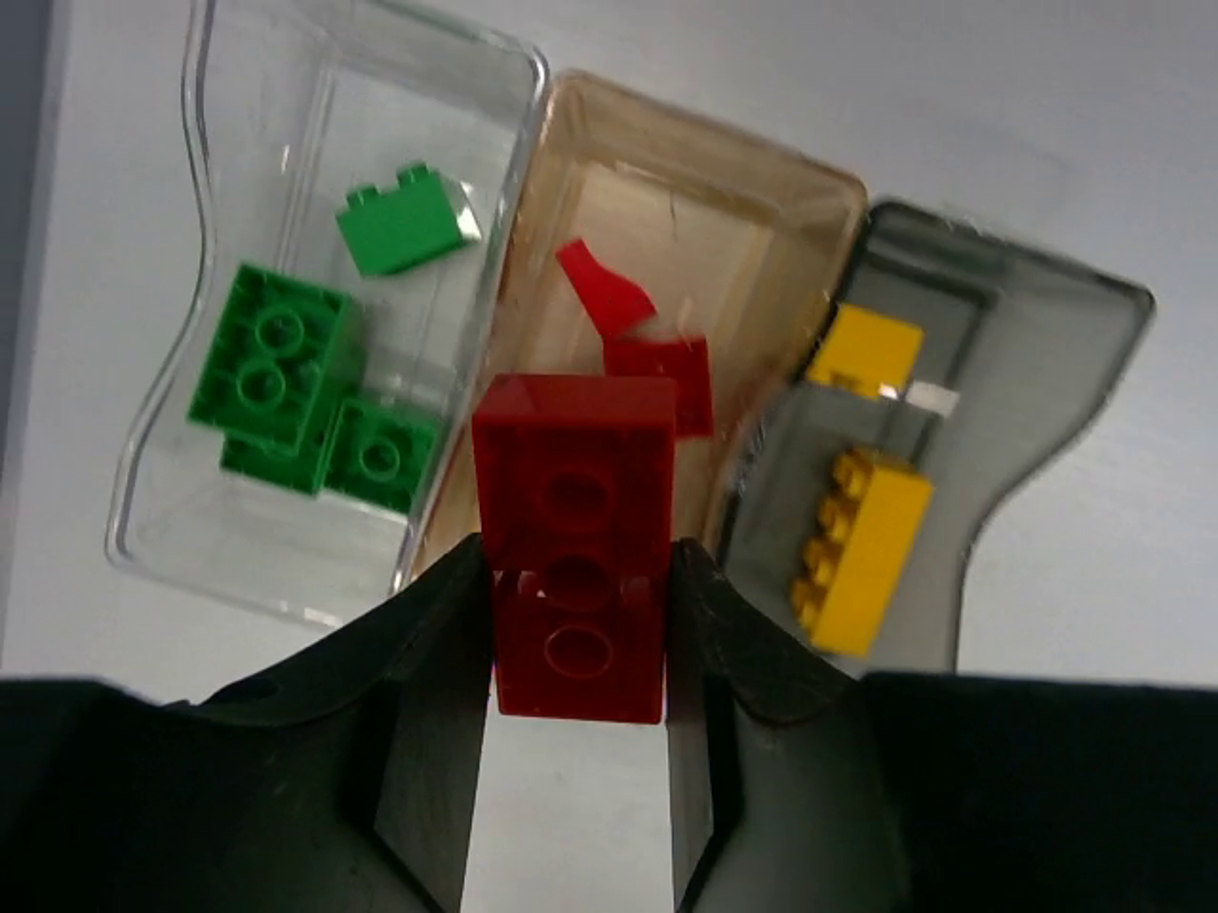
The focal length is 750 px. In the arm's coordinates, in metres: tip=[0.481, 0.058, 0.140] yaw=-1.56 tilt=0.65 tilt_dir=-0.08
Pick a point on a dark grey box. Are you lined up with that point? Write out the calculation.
Dark grey box: at (1019, 369)
Where the gripper would land if lowered vertically: (573, 552)
Error right in the picture ≈ 0.146 m
Error up in the picture ≈ 0.027 m
Picture right, in the arm's axes = (cos(yaw), sin(yaw)) = (cos(-1.56), sin(-1.56)) = (0.011, -1.000)
Picture up, in the arm's axes = (-sin(yaw), cos(yaw)) = (1.000, 0.011)
Move = error right × picture right + error up × picture up = 0.146 × (0.011, -1.000) + 0.027 × (1.000, 0.011) = (0.029, -0.146) m
Goal = tip + move = (0.481, 0.058) + (0.029, -0.146) = (0.510, -0.088) m
Distance to move = √(0.029² + (-0.146)²) = 0.149 m
Lined up (within 0.02 m)? 0.149 ≥ 0.02, so no
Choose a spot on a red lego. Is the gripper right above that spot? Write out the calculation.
Red lego: at (575, 476)
Where the gripper would land if lowered vertically: (573, 552)
Error right in the picture ≈ 0.000 m
Error up in the picture ≈ 0.023 m
Picture right, in the arm's axes = (cos(yaw), sin(yaw)) = (cos(-1.56), sin(-1.56)) = (0.011, -1.000)
Picture up, in the arm's axes = (-sin(yaw), cos(yaw)) = (1.000, 0.011)
Move = error right × picture right + error up × picture up = 0.000 × (0.011, -1.000) + 0.023 × (1.000, 0.011) = (0.023, 0.000) m
Goal = tip + move = (0.481, 0.058) + (0.023, 0.000) = (0.504, 0.058) m
Distance to move = √(0.023² + 0.000²) = 0.023 m
Lined up (within 0.02 m)? 0.023 ≥ 0.02, so no
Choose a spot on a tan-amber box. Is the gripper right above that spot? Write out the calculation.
Tan-amber box: at (714, 219)
Where the gripper would land if lowered vertically: (573, 552)
Error right in the picture ≈ 0.049 m
Error up in the picture ≈ 0.073 m
Picture right, in the arm's axes = (cos(yaw), sin(yaw)) = (cos(-1.56), sin(-1.56)) = (0.011, -1.000)
Picture up, in the arm's axes = (-sin(yaw), cos(yaw)) = (1.000, 0.011)
Move = error right × picture right + error up × picture up = 0.049 × (0.011, -1.000) + 0.073 × (1.000, 0.011) = (0.074, -0.048) m
Goal = tip + move = (0.481, 0.058) + (0.074, -0.048) = (0.555, 0.010) m
Distance to move = √(0.074² + (-0.048)²) = 0.088 m
Lined up (within 0.02 m)? 0.088 ≥ 0.02, so no
